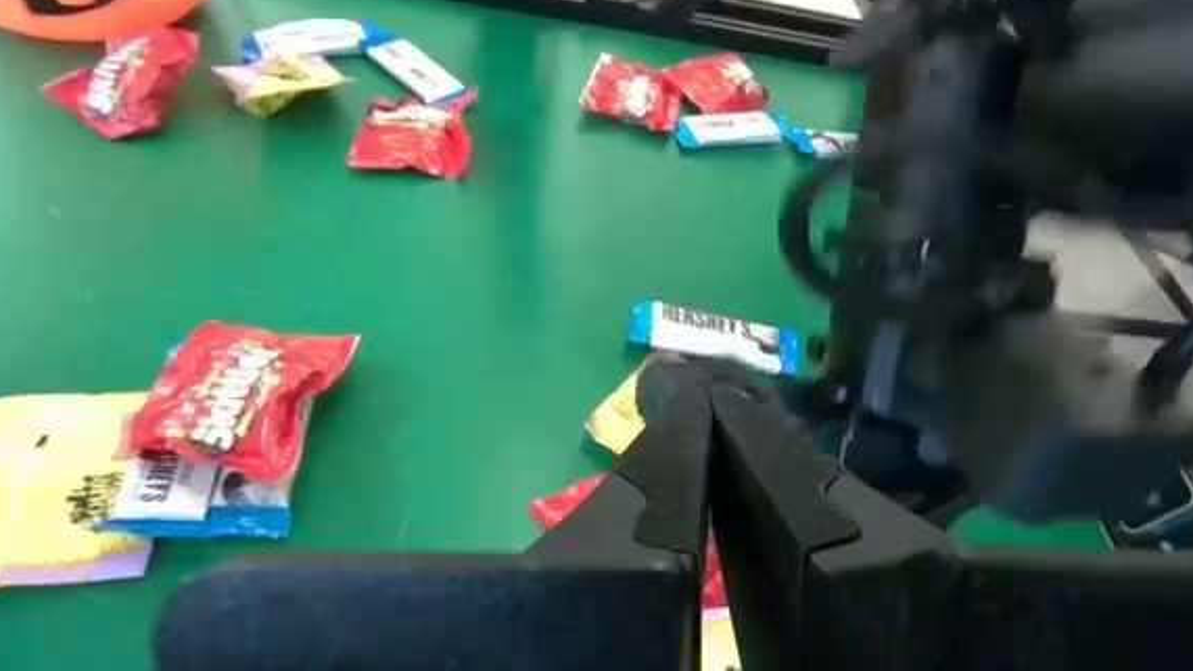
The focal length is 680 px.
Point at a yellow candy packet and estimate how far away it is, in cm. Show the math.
Pixel: (266, 82)
Edges: (235, 92), (335, 71)
Span in the image = √((335 − 235)² + (92 − 71)²) = 102 px
Actual span ≈ 6.0 cm
Distance from the camera = focal length × actual span ÷ span in the image = 680 × 6.0 ÷ 102 = 40.0 cm
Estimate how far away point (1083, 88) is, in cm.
15.9
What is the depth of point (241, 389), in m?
0.278
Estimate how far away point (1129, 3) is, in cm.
15.7
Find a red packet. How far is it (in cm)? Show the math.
Pixel: (113, 95)
Edges: (82, 120), (197, 43)
Span in the image = √((197 − 82)² + (120 − 43)²) = 138 px
Actual span ≈ 7.7 cm
Distance from the camera = focal length × actual span ÷ span in the image = 680 × 7.7 ÷ 138 = 37.9 cm
